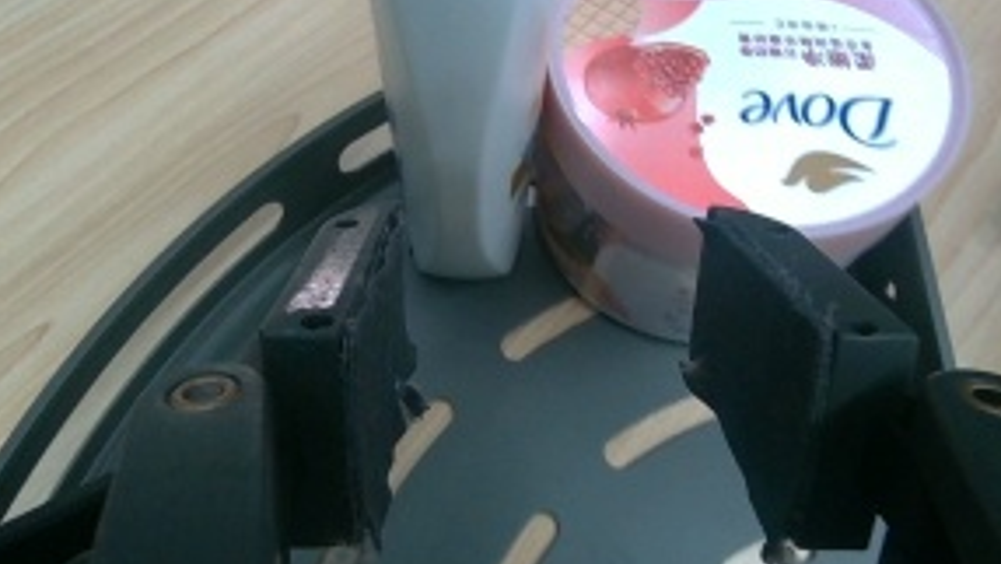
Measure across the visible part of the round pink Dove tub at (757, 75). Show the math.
Actual size ≈ 10.4 cm
Opposite edges: (537, 188), (930, 4)
Size in the image = √((930 - 537)² + (188 - 4)²) = 434 px
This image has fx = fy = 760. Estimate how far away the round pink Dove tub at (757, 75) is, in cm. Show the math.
Distance from the camera = focal length · actual size / size in the image = 760 · 10.4 / 434 = 18.2 cm
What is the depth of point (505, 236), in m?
0.194
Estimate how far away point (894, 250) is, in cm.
19.8
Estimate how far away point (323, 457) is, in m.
0.078
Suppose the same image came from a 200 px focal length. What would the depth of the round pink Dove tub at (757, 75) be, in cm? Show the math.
Distance from the camera = focal length · actual size / size in the image = 200 · 10.4 / 434 = 4.8 cm
